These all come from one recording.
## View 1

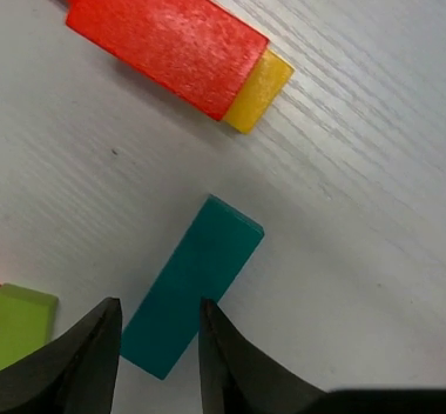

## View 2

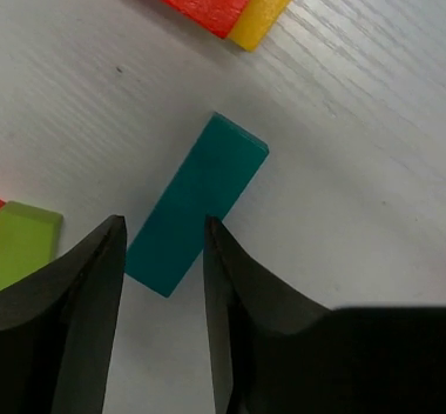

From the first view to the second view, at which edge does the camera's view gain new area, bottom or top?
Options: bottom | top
bottom
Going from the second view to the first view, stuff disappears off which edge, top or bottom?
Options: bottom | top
bottom
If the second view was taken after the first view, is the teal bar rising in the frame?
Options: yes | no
yes
